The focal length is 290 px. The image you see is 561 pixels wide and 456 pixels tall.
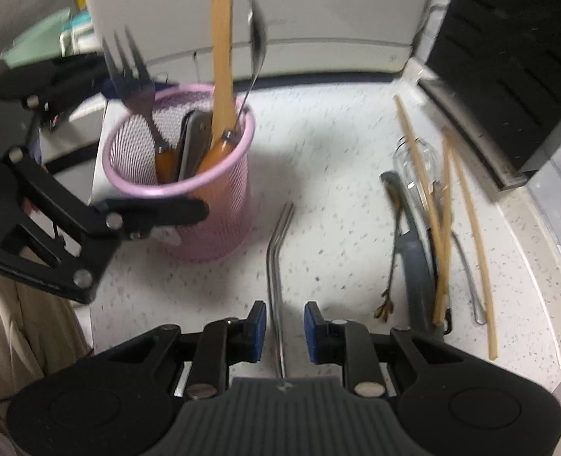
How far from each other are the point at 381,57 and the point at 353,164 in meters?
0.18

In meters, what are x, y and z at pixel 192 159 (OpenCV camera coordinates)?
(-0.057, -0.045, 0.177)

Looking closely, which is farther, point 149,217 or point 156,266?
point 156,266

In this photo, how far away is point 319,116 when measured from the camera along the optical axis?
0.984 ft

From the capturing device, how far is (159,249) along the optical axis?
0.708ft

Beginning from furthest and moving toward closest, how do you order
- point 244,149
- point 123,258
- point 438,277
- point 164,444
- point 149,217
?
point 123,258
point 438,277
point 244,149
point 149,217
point 164,444

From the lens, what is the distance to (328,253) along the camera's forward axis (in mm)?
220

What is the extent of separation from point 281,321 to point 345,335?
113 mm

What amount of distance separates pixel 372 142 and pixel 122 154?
238mm

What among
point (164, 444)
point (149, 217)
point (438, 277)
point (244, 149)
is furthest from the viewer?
point (438, 277)

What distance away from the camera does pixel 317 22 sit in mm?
255

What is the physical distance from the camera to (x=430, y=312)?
17.8cm

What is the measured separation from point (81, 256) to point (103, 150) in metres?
0.08

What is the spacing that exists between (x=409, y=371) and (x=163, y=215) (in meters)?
0.12

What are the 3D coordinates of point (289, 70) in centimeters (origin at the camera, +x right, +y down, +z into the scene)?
(1.0, -19.1, 30.9)

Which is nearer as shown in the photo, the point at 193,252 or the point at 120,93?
the point at 120,93

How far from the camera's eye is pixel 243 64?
0.28 metres

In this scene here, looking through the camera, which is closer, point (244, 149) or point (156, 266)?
point (244, 149)

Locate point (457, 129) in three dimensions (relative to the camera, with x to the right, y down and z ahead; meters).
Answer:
(0.183, -0.105, 0.245)

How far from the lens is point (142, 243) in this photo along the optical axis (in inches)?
8.55

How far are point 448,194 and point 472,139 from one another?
0.07 m

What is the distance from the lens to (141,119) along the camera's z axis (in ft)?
0.53

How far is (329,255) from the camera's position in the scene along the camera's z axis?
219 mm
